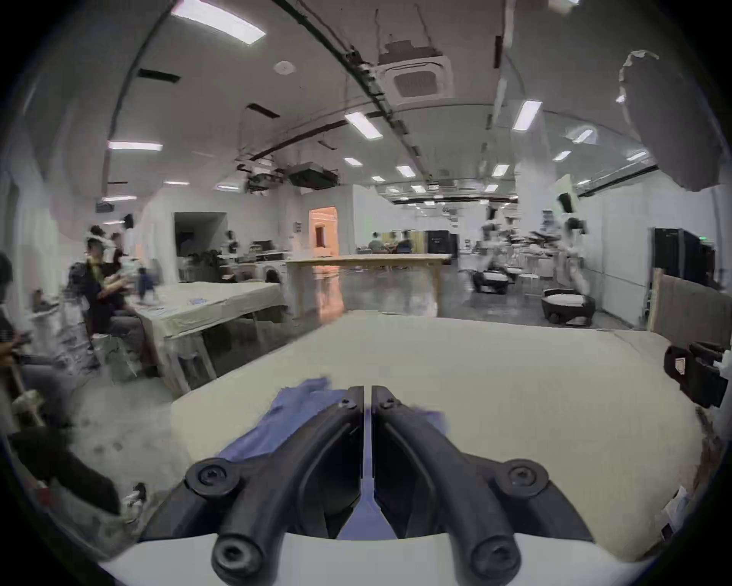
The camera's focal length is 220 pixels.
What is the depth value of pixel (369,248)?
670 cm, roughly.
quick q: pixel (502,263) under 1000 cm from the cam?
yes
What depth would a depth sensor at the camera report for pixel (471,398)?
It's about 49 cm away.
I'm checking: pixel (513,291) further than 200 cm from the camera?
yes
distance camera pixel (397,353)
Depth: 79 cm.
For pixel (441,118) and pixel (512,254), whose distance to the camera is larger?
Probably pixel (441,118).
